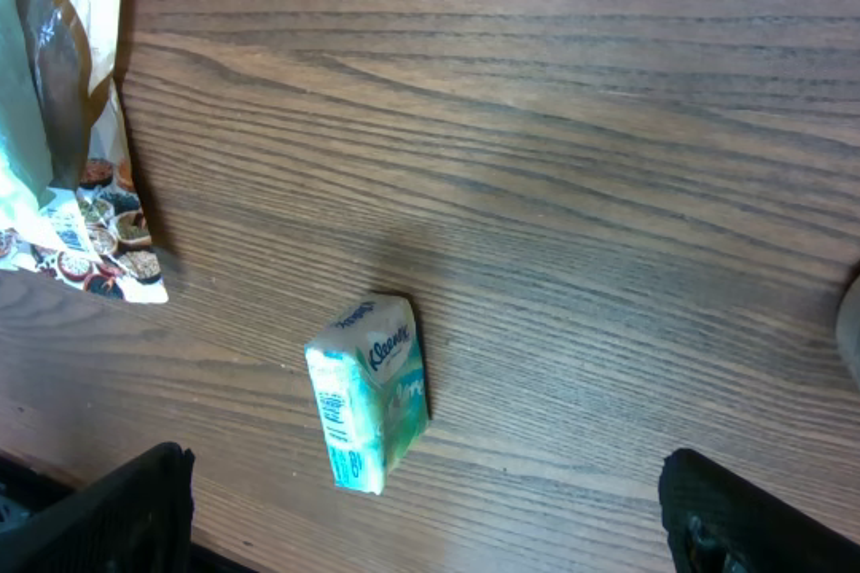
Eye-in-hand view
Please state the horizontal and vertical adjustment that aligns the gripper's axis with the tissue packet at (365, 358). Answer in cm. 2.9 centimetres to the left; 3.9 centimetres down
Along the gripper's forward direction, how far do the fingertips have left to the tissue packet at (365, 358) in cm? ~10.0 centimetres
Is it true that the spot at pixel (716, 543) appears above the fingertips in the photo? no
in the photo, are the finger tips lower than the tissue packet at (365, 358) yes
